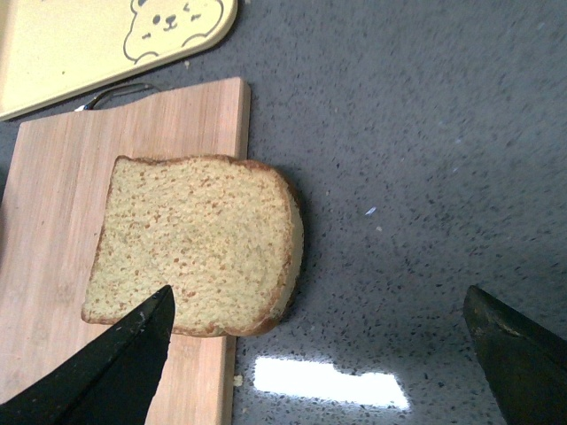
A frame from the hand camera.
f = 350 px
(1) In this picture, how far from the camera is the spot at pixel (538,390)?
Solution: 75 millimetres
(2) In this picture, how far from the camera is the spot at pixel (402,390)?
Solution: 184 millimetres
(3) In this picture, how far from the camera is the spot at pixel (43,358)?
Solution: 254 millimetres
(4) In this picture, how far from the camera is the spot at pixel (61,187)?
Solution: 291 millimetres
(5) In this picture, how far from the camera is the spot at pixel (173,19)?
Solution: 309 millimetres
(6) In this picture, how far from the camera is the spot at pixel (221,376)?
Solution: 205 millimetres
